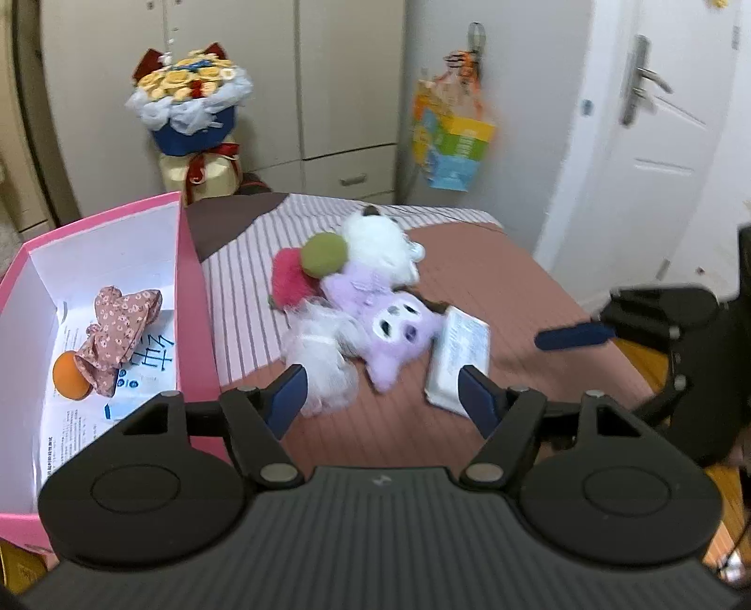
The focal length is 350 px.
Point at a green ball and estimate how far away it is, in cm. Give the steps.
Pixel: (324, 253)
Edge pixels: (320, 232), (327, 275)
Span in pixels = sqrt((327 - 320)**2 + (275 - 232)**2) = 44 px
Physical span ~ 3.9 cm
Distance from the camera = focal length * physical span / span in pixels = 350 * 3.9 / 44 = 31.0 cm
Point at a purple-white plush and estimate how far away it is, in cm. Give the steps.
Pixel: (400, 327)
Edge pixels: (326, 277), (415, 358)
Span in pixels = sqrt((415 - 326)**2 + (358 - 277)**2) = 120 px
Physical span ~ 10.1 cm
Distance from the camera = focal length * physical span / span in pixels = 350 * 10.1 / 120 = 29.5 cm
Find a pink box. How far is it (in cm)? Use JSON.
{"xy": [134, 246], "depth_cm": 29.5}
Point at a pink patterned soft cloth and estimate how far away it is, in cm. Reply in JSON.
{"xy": [123, 318], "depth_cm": 22.4}
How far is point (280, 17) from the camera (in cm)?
69.4
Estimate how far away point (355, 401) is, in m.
0.265
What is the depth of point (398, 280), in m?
0.330
